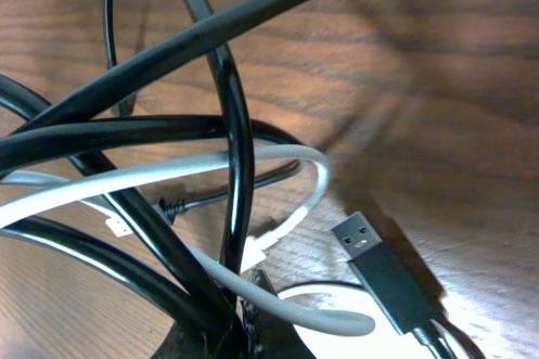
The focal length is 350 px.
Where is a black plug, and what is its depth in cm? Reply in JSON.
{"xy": [407, 305], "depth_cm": 11.3}
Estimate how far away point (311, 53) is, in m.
0.133
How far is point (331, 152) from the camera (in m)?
0.130
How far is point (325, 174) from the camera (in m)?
0.127
